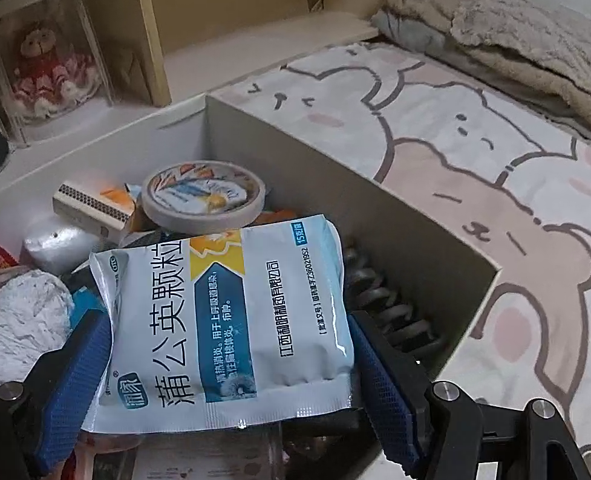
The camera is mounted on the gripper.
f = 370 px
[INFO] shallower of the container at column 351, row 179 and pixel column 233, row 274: pixel column 233, row 274
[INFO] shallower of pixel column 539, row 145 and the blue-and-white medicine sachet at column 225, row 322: the blue-and-white medicine sachet at column 225, row 322
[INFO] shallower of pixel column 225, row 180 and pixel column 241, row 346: pixel column 241, row 346
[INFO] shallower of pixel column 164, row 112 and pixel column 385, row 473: pixel column 385, row 473
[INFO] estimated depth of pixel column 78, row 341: 84 millimeters
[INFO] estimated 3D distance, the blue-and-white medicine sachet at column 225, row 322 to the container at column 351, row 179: 154 millimeters
